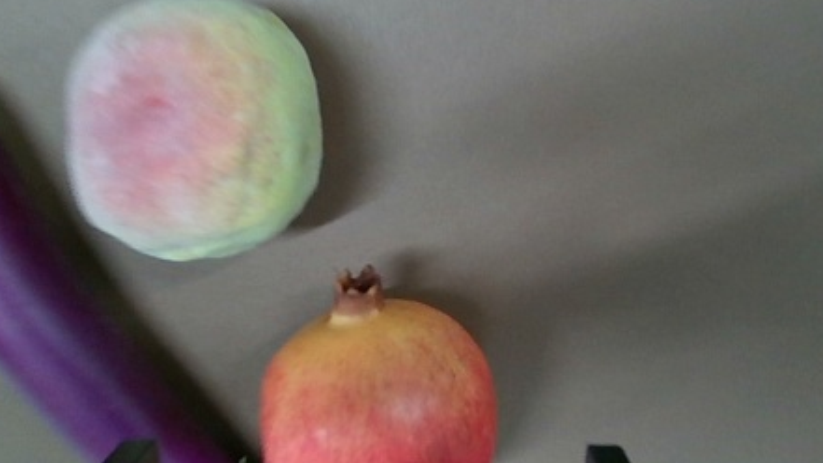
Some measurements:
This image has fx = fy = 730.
If this image were shown on a transparent display and viewed from its front, is the eggplant at pixel (4, 275) to the right or left of the pomegranate at pixel (377, 396)? Answer: left
Counting the eggplant at pixel (4, 275) and the pomegranate at pixel (377, 396), how many lie further right in the image than the pomegranate at pixel (377, 396): one or none? Answer: none
